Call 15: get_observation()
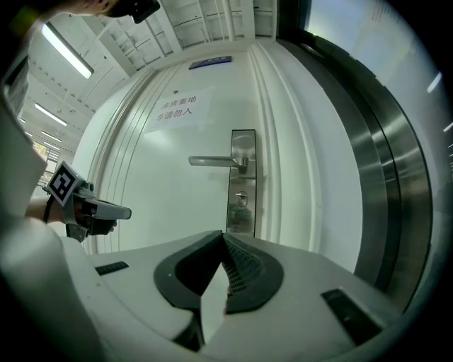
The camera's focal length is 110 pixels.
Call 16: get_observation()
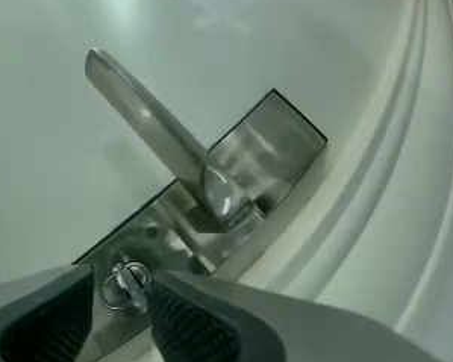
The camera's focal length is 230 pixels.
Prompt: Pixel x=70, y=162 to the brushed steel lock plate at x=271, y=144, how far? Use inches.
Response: 6.8 inches.

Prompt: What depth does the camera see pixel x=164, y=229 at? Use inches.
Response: 6.3 inches.

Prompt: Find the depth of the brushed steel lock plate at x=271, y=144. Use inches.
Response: 8.1 inches.

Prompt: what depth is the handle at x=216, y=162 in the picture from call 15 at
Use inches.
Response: 8.8 inches.

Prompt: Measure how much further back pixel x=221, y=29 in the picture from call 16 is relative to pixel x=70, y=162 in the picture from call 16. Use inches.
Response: 3.1 inches.

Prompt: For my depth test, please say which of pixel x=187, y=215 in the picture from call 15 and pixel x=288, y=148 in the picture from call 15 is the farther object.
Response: Pixel x=187, y=215 in the picture from call 15.

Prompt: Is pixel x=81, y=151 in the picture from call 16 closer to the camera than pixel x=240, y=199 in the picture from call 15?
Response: Yes.

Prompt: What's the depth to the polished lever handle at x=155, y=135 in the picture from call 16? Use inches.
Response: 4.5 inches.

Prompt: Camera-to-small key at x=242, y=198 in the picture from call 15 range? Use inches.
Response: 10.0 inches.

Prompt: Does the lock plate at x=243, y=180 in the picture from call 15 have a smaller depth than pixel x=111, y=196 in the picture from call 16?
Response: No.

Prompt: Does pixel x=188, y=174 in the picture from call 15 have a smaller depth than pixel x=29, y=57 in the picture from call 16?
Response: No.

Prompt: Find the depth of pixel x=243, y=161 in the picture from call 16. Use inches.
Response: 7.6 inches.

